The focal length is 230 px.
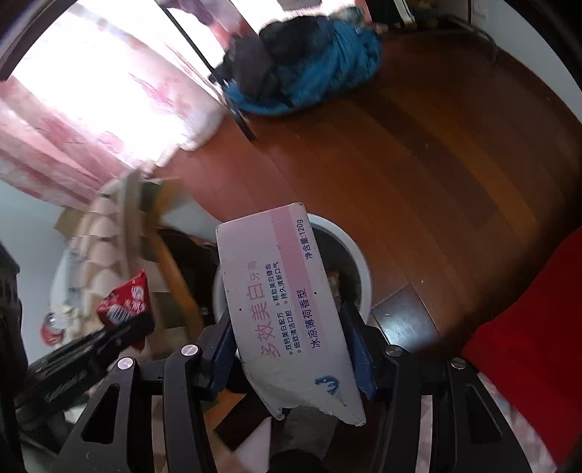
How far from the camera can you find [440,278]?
475 mm

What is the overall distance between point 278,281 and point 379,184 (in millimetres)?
574

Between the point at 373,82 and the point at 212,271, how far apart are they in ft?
2.995

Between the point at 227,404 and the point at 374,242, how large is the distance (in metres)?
0.496

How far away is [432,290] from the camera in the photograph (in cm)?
47.6

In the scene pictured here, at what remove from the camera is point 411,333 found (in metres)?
0.465

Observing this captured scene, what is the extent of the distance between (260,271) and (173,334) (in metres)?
0.305

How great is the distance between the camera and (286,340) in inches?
4.00

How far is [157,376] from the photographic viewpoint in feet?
0.210

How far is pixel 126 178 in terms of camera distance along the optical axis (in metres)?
0.390

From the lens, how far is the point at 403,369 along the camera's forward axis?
0.219 ft

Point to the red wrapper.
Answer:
(126,300)

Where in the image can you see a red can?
(52,331)

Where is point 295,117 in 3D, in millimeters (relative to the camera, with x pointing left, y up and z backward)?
(-16, 447, -779)

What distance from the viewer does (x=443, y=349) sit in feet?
1.379

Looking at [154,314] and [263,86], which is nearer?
[154,314]

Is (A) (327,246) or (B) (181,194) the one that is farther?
(B) (181,194)

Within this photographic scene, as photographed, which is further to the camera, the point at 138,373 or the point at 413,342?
the point at 413,342

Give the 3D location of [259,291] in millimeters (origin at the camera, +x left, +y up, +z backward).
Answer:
(16, -27, -111)
